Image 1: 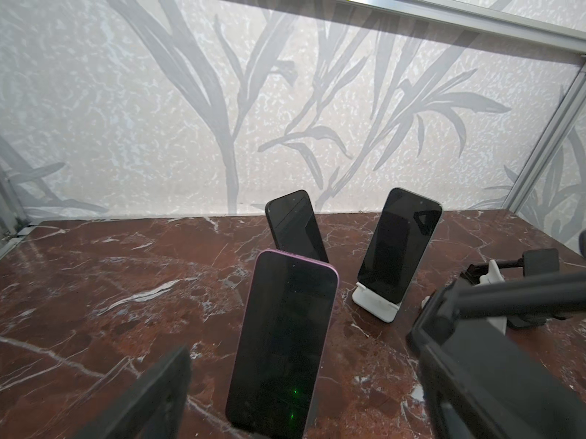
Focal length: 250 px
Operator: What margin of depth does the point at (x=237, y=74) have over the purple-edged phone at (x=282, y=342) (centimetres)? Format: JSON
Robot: {"answer_cm": 23.8}
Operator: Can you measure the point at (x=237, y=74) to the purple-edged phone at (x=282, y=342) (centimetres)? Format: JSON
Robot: {"answer_cm": 42.2}
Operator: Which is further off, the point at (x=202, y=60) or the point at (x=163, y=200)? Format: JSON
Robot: {"answer": "point at (x=163, y=200)"}
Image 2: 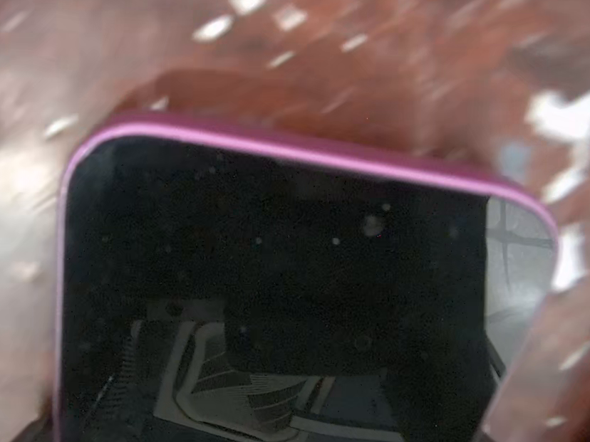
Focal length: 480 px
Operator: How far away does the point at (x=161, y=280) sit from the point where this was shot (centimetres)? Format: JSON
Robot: {"answer_cm": 7.5}
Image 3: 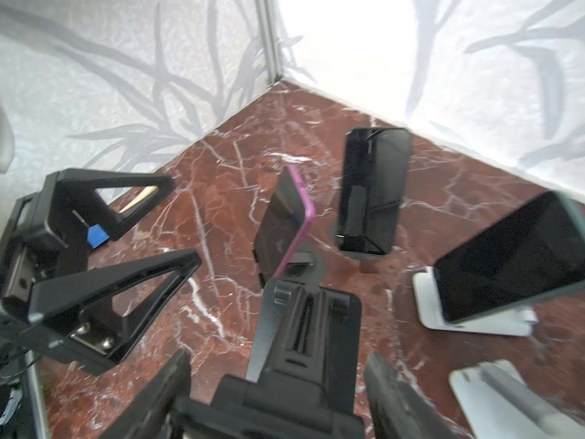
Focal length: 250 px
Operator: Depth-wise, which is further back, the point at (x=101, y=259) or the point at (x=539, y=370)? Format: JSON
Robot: {"answer": "point at (x=101, y=259)"}
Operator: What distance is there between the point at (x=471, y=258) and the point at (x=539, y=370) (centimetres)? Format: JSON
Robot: {"answer_cm": 13.5}
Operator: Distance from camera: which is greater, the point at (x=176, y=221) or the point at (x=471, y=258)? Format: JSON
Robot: {"answer": "point at (x=176, y=221)"}
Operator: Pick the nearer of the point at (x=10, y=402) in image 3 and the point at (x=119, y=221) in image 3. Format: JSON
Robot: {"answer": "point at (x=119, y=221) in image 3"}
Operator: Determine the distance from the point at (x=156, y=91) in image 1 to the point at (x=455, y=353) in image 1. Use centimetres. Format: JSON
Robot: {"answer_cm": 52.0}
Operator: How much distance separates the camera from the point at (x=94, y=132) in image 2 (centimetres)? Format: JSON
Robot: {"answer_cm": 6.5}
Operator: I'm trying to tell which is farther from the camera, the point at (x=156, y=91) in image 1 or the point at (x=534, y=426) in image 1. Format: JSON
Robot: {"answer": "point at (x=156, y=91) in image 1"}
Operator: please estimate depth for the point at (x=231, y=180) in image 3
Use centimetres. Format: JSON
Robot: {"answer_cm": 48.8}
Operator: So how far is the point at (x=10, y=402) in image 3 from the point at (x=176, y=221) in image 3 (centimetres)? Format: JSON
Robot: {"answer_cm": 30.6}
